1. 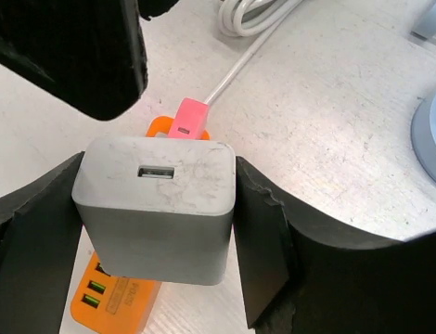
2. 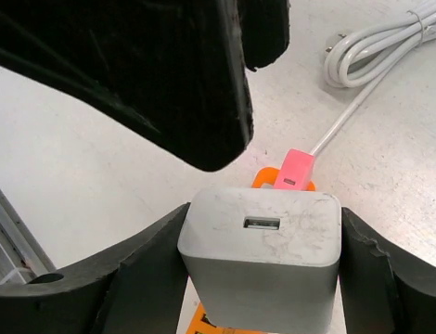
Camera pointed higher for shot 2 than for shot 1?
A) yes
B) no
A) yes
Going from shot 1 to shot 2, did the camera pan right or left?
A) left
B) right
A) left
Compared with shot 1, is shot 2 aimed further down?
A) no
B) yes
A) no
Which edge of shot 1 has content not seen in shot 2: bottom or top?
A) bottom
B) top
A) bottom
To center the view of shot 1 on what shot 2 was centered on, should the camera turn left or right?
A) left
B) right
A) left
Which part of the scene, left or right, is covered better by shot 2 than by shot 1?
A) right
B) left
B) left
